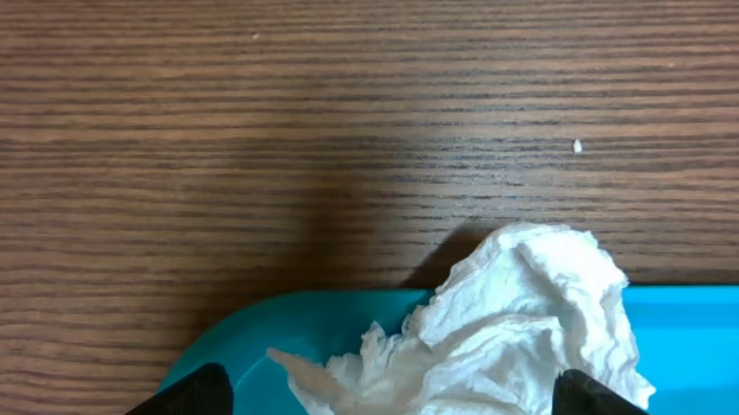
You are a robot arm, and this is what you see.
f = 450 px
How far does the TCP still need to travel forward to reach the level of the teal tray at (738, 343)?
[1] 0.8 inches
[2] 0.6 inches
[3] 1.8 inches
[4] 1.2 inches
4
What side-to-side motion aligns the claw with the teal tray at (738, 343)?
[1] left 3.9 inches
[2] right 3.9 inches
2
